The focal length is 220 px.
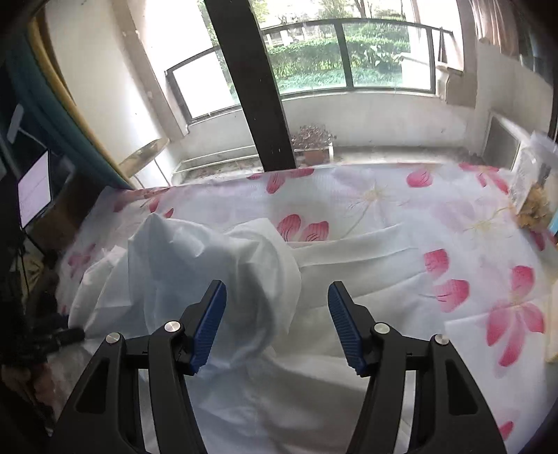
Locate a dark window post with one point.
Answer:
(255, 87)

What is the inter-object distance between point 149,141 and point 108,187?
4.667 feet

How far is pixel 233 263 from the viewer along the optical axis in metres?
0.134

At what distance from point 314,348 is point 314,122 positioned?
5.536ft

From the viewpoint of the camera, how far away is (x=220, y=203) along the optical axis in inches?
11.82

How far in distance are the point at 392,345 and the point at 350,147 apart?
5.987 feet

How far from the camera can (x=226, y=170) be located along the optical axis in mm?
1829

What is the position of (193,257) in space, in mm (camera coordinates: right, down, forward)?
(-56, 17, 134)

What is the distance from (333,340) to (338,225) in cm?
11.4

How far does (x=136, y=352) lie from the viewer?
5.9 centimetres

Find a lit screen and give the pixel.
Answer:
(33, 189)

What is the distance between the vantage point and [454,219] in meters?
0.170

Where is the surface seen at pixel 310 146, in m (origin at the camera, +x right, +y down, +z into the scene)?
(0.233, -0.601, 1.431)

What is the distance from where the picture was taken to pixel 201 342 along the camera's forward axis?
0.073 metres

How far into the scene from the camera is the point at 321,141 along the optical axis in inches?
55.07

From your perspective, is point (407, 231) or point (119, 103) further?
point (119, 103)

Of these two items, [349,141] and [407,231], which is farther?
[349,141]

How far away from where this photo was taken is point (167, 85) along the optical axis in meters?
1.408

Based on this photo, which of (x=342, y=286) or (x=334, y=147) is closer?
(x=342, y=286)
